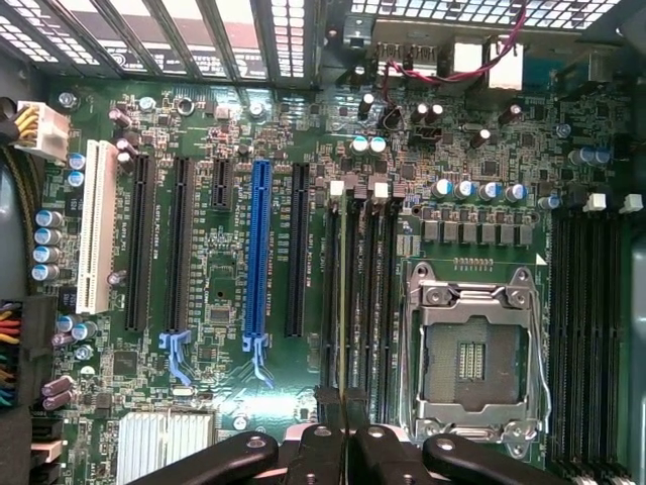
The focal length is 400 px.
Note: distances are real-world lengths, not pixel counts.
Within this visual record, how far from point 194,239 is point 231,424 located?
100 mm

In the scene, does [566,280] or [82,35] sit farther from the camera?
[566,280]

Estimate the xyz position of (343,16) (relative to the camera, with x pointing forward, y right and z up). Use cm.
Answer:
(18.4, 1.0, 10.8)

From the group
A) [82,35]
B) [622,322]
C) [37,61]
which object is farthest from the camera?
[622,322]

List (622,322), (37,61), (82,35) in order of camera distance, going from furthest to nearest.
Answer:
(622,322) → (37,61) → (82,35)

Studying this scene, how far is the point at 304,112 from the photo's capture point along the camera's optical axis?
21.8 cm

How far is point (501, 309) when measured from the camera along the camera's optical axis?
211mm

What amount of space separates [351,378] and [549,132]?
0.176m

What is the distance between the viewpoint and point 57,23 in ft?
0.545

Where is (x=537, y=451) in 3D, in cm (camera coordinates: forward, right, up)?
(21.6, 11.8, -11.2)

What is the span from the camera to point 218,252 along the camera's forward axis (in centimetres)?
21.2

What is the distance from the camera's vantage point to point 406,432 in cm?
21.1

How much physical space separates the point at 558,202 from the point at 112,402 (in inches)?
10.33

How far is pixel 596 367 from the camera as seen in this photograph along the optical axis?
0.217 meters

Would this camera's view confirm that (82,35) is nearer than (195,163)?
Yes

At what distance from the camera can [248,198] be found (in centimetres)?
21.4

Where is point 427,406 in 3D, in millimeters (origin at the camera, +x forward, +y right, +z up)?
(209, 56, -84)

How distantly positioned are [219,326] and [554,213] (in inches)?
7.65

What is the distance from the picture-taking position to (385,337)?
213 mm

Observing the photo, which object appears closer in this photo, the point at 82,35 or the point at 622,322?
the point at 82,35

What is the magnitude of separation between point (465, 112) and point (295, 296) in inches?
5.48

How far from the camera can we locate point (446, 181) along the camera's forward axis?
0.213m

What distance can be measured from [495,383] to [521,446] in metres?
0.037
